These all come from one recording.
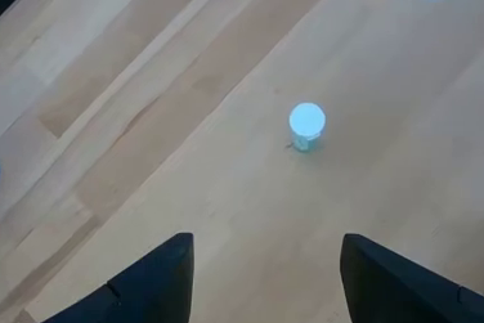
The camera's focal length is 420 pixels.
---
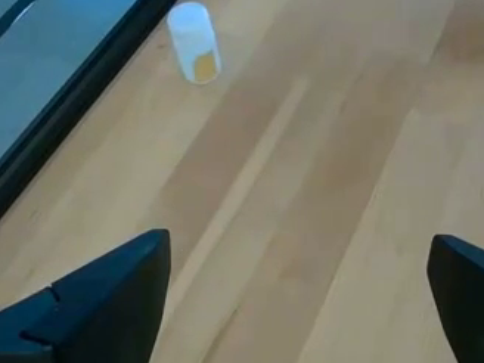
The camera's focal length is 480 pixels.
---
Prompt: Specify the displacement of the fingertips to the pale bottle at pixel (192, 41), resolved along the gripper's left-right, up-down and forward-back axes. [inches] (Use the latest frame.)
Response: Roughly 2.4in left, 1.0in up and 11.2in forward.

